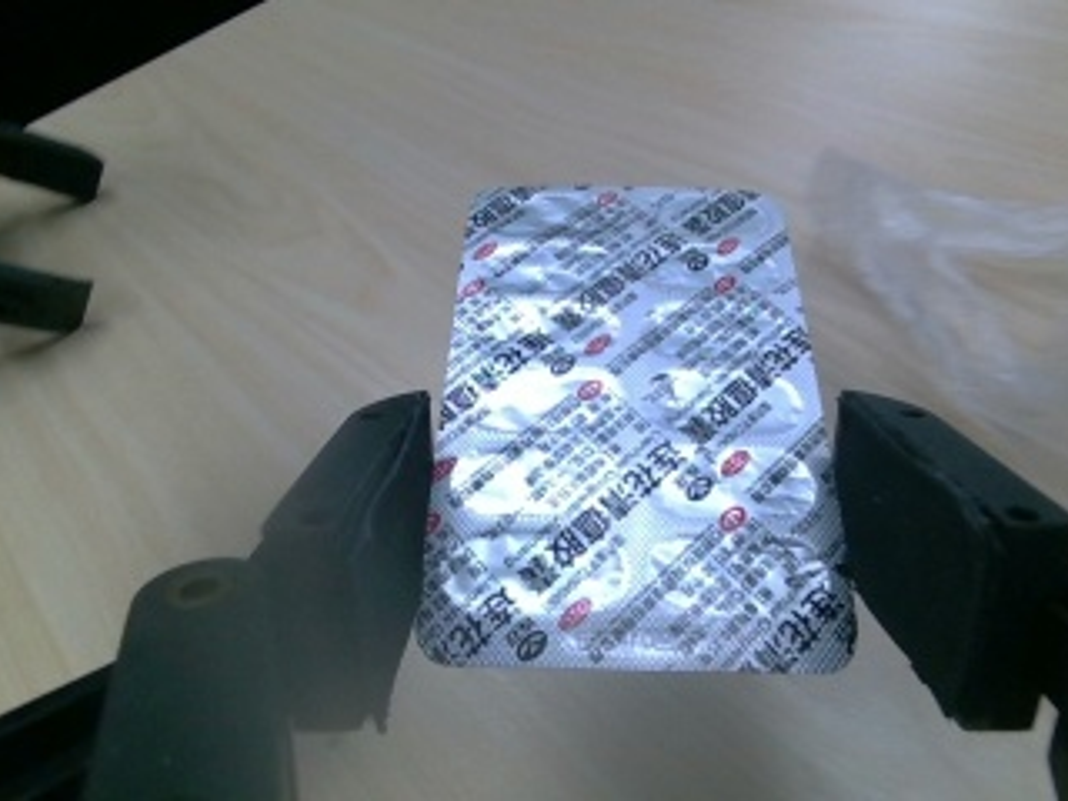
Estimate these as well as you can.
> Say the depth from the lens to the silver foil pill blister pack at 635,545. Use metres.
0.090
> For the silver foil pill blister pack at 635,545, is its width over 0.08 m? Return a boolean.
False
